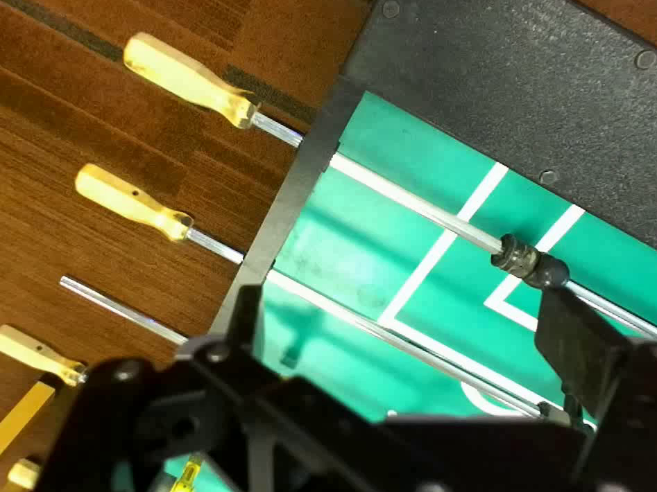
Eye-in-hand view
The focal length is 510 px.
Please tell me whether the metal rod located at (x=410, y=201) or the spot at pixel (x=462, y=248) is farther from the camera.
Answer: The spot at pixel (x=462, y=248).
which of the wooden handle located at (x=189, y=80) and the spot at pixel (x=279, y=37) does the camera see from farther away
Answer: The spot at pixel (x=279, y=37).
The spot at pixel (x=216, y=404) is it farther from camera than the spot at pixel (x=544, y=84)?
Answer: No.
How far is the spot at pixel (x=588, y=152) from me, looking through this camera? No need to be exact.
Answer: 40 cm.
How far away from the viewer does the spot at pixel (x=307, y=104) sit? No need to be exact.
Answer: 136 cm.
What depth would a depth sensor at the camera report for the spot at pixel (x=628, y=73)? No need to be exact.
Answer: 37 cm.
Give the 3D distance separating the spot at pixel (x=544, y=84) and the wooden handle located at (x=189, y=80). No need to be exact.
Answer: 29 cm.
